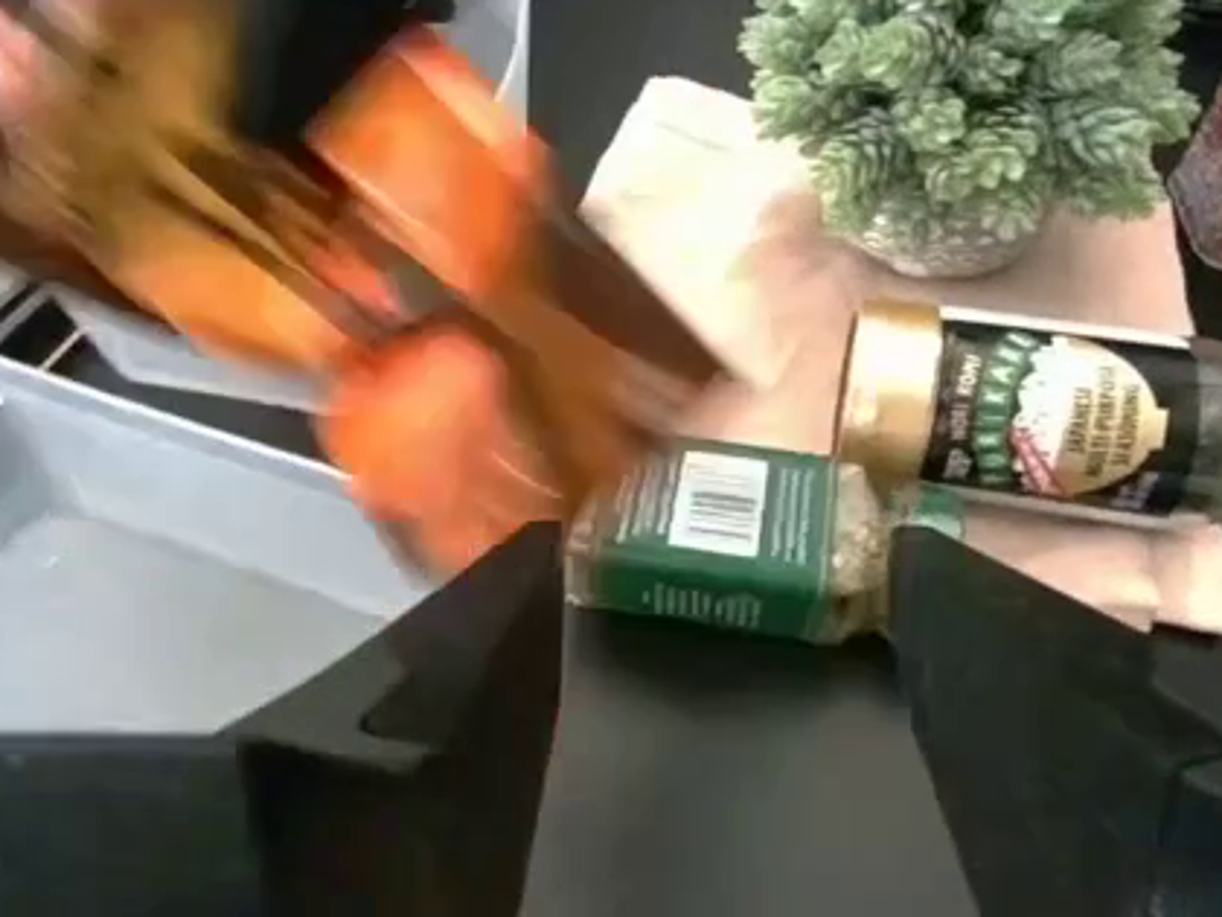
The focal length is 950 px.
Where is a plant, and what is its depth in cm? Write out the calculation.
Pixel: (961, 27)
Opposite edges: (749, 55), (1176, 55)
Size in the image = 1176 − 749 = 427 px
Actual size ≈ 14.0 cm
Distance = focal length × actual size ÷ size in the image = 950 × 14.0 ÷ 427 = 31.1 cm
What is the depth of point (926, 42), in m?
0.282
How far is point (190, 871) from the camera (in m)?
0.037
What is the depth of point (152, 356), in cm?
33.4
